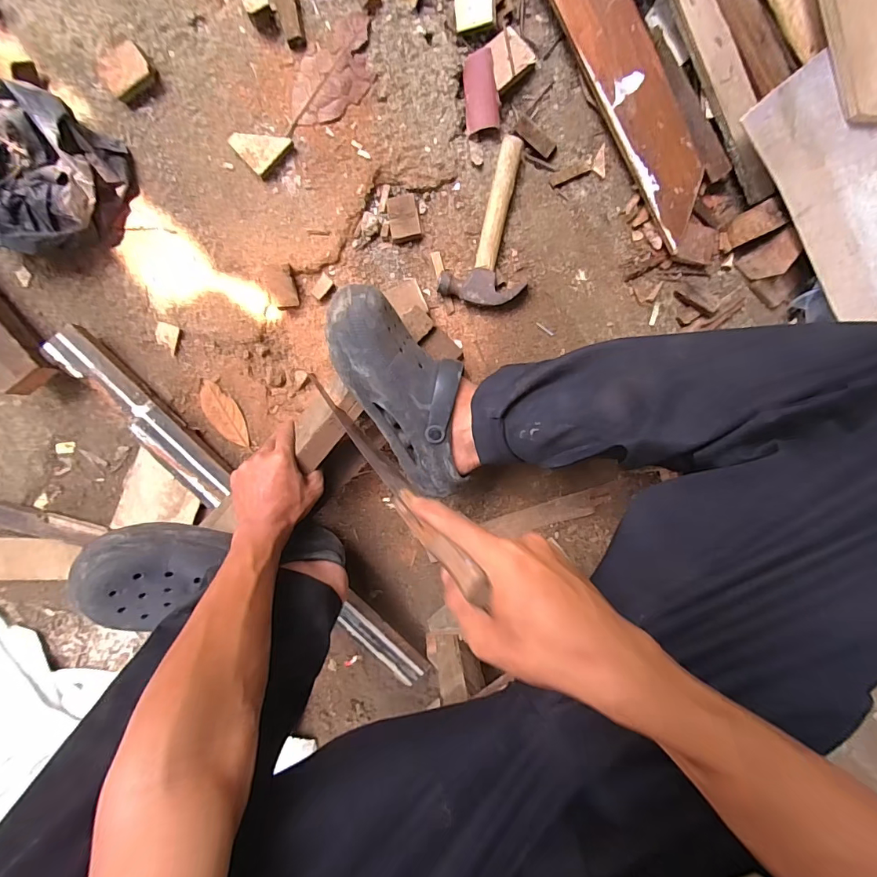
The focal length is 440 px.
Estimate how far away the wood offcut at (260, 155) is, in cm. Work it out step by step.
Endpoints: (231, 134), (269, 172)
Real size ≈ 7.0 cm
Size in pixels = √((269 − 231)² + (172 − 134)²) = 54 px
Depth = focal length × real size / size in pixels = 440 × 7.0 / 54 = 57.0 cm
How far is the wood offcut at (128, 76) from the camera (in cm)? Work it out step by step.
Endpoints: (109, 48), (145, 98)
Real size ≈ 7.7 cm
Size in pixels = √((145 − 109)² + (98 − 48)²) = 62 px
Depth = focal length × real size / size in pixels = 440 × 7.7 / 62 = 54.6 cm
